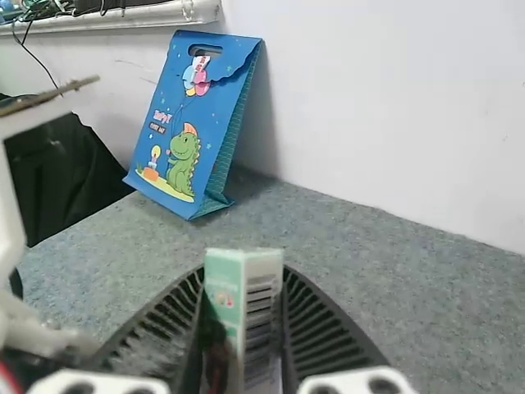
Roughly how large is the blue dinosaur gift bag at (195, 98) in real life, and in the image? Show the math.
Physical size ≈ 27.8 cm
Opposite edges: (174, 213), (207, 33)
Size in pixels = √((207 - 174)² + (213 - 33)²) = 183 px
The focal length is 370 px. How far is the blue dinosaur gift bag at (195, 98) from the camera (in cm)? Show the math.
Distance from the camera = focal length · physical size / size in pixels = 370 · 27.8 / 183 = 56.2 cm
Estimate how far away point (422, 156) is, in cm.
42.6
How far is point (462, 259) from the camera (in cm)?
40.6
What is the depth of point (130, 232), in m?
0.559
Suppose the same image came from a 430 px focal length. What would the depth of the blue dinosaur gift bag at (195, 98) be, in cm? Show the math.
Distance from the camera = focal length · physical size / size in pixels = 430 · 27.8 / 183 = 65.3 cm
